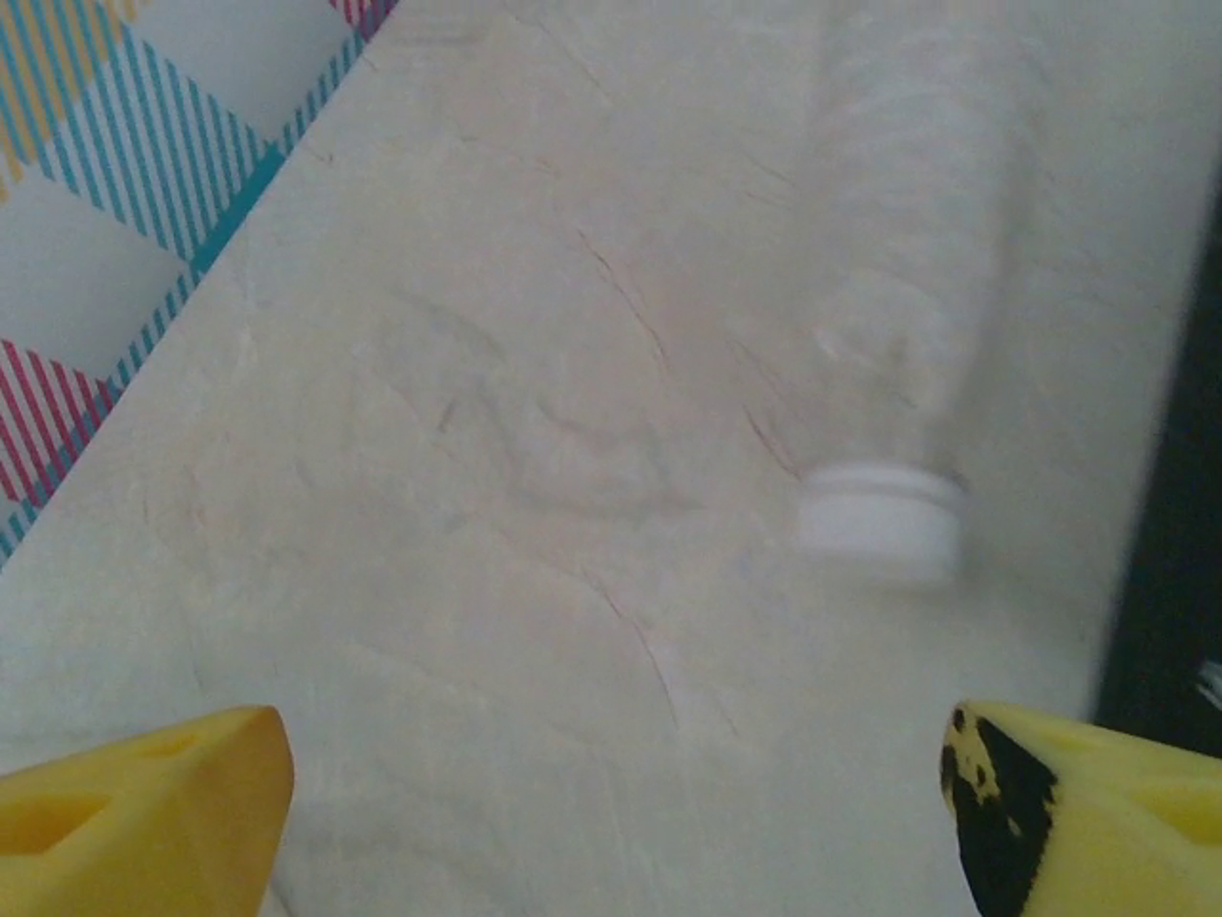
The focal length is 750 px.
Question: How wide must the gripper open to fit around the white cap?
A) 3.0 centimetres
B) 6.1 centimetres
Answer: A

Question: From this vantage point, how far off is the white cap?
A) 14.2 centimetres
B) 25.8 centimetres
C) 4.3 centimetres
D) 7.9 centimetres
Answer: A

